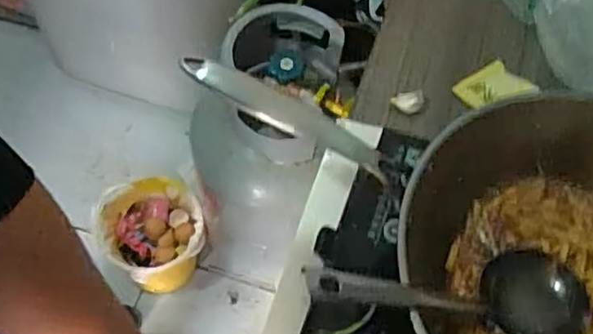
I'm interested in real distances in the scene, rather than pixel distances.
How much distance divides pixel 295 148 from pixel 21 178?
0.633 meters

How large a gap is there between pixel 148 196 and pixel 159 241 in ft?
0.333

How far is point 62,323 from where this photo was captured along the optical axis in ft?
1.436

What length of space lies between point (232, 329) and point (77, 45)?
81.7cm

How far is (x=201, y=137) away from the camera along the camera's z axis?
1024mm

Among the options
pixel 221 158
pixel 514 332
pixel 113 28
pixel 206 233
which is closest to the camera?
pixel 514 332

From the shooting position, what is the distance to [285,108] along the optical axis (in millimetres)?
524

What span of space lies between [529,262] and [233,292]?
1004mm

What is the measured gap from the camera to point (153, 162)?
163.7 cm

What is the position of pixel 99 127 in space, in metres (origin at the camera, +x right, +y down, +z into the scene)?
(-0.520, -0.105, 1.707)

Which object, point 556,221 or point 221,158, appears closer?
point 556,221

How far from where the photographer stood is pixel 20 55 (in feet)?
5.650

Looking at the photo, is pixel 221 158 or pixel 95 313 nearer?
pixel 95 313

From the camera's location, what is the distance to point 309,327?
2.040 feet

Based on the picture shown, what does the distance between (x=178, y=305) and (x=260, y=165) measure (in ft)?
2.033

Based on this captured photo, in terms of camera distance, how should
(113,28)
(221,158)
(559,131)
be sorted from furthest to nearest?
(113,28) > (221,158) > (559,131)

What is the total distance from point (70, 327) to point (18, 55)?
1468 mm

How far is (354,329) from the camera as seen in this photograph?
611 mm

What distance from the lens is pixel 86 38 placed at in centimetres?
163.7

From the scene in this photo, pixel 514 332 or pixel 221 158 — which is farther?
pixel 221 158

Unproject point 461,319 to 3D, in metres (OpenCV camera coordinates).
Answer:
(0.140, 0.129, 0.551)

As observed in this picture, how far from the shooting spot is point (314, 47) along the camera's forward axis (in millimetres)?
1040

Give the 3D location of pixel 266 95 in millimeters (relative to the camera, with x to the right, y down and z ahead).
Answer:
(-25, -59, 526)
